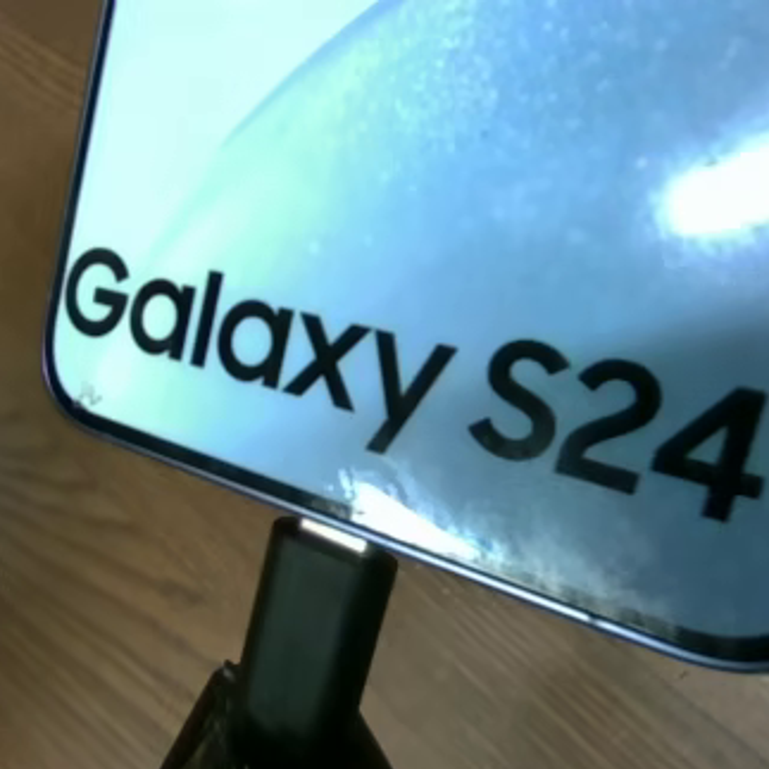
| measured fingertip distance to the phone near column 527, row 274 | 6.2 cm |
